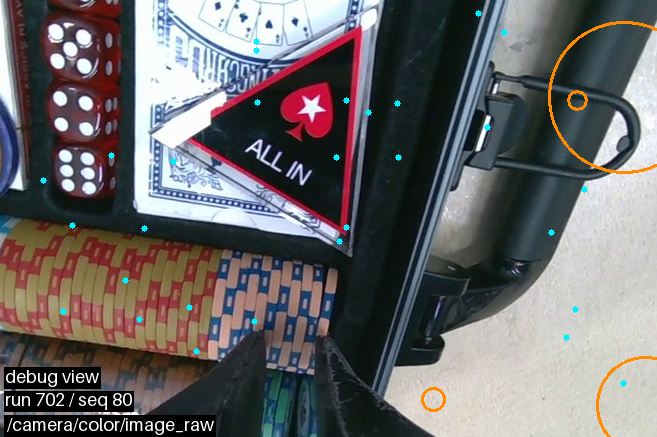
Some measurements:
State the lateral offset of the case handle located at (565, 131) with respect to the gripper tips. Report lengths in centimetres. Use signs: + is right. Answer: 8.6
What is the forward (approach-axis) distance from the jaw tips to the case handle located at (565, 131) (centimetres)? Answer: 4.6
